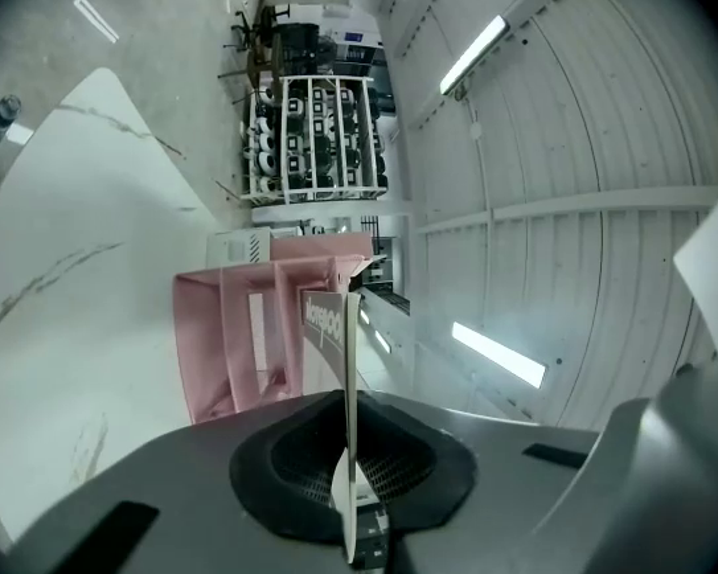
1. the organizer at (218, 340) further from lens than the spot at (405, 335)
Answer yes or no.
No
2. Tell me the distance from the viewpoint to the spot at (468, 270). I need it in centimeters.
251.1 centimeters
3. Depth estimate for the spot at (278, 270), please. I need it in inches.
9.8 inches
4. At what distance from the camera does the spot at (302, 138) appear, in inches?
99.5 inches
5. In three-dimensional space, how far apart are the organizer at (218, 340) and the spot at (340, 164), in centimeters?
299.1 centimeters
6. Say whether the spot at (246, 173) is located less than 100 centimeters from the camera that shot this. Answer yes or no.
No
